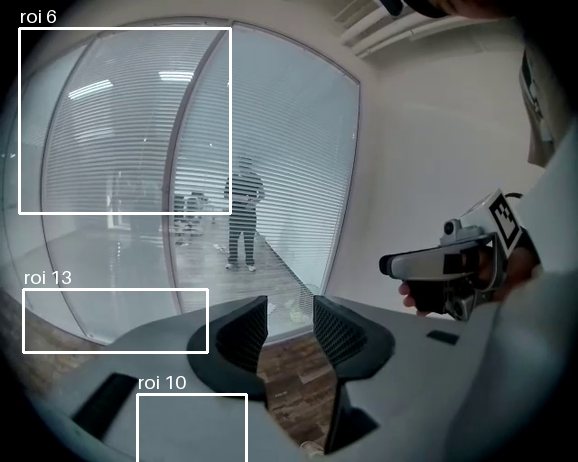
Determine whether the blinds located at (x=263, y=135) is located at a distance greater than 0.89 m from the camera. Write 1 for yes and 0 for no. 0
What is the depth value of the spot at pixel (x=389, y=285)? 0.827 m
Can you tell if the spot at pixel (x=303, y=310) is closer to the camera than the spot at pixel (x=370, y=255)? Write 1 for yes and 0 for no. 0
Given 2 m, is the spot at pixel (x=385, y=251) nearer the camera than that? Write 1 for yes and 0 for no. 1
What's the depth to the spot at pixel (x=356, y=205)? 0.993 m
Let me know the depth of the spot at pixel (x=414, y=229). 0.728 m
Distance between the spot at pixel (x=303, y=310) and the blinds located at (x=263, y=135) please 1.344 m
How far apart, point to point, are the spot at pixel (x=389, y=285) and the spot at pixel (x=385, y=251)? 0.258 m
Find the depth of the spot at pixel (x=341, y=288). 1.082 m
